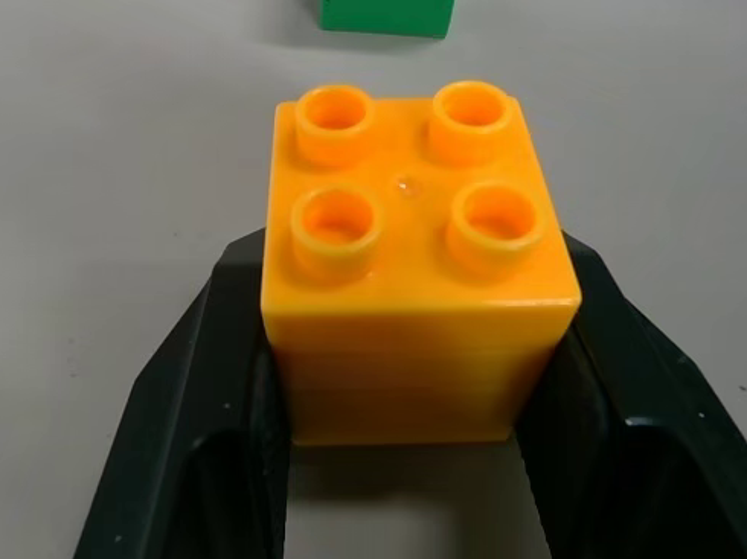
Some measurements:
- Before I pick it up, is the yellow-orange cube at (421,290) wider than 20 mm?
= Yes
